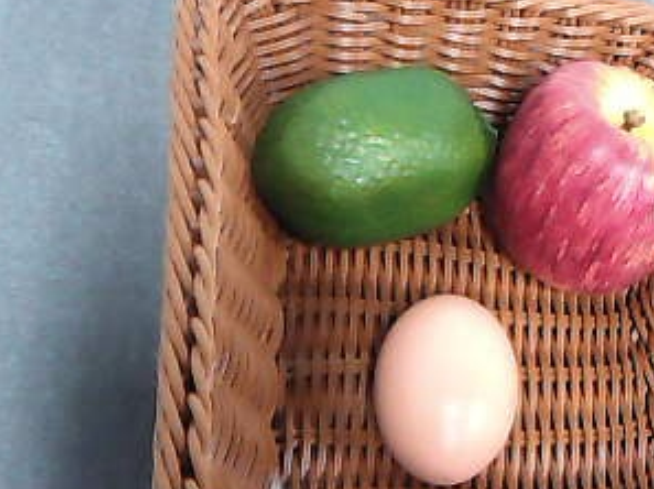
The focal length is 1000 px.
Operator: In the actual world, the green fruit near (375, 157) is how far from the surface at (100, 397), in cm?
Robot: 11.2 centimeters
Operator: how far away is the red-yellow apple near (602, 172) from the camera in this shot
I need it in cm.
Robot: 30.0 centimeters
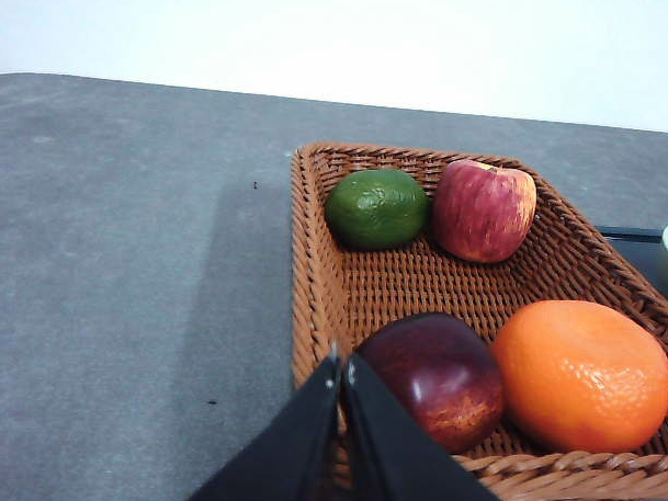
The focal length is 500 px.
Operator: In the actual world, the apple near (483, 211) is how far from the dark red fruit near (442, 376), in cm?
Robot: 16.7 centimeters
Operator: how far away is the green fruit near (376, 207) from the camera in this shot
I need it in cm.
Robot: 33.8 centimeters
